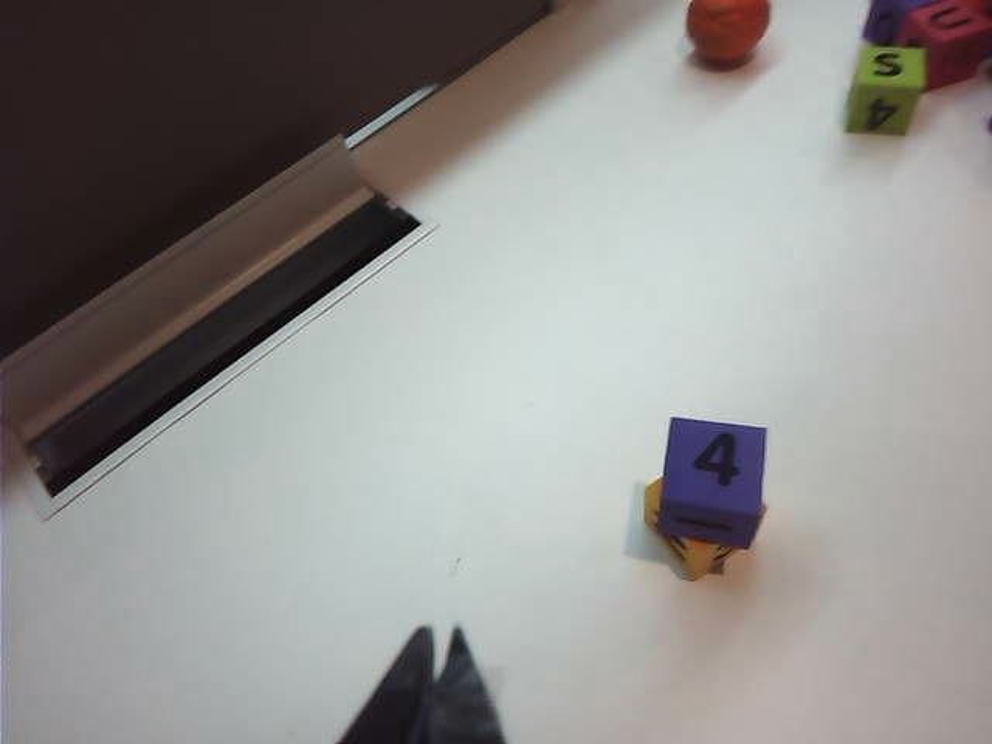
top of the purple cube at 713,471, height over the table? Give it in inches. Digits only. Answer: 4.0
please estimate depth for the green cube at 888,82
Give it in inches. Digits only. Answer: 23.1
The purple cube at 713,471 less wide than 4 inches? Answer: yes
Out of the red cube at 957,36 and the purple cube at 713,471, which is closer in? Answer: purple cube
